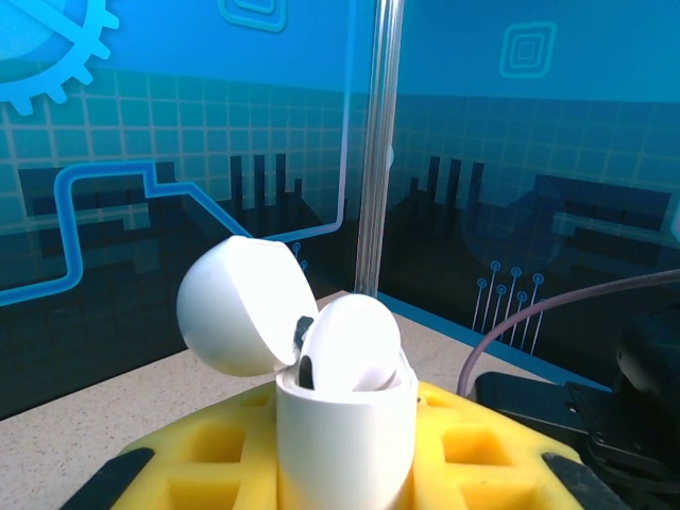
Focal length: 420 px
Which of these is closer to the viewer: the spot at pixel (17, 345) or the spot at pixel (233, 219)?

The spot at pixel (17, 345) is closer to the camera.

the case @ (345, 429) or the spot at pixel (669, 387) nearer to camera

The case @ (345, 429) is closest.

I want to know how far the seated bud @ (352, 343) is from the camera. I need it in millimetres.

Close to 62 mm.

